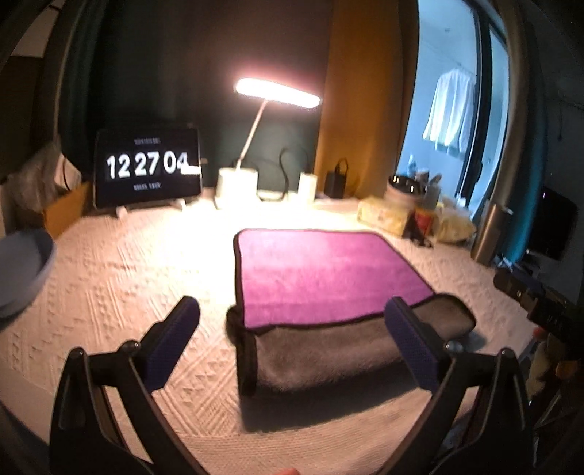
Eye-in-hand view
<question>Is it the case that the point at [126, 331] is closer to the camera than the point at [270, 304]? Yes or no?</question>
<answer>yes</answer>
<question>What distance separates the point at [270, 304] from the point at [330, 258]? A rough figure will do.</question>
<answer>15 centimetres</answer>
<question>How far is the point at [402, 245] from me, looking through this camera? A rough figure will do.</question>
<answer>45 centimetres</answer>
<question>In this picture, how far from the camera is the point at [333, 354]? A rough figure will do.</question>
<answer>18 centimetres</answer>
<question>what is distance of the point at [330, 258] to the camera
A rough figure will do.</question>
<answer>36 centimetres</answer>
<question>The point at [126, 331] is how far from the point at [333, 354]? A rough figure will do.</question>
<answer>21 centimetres</answer>
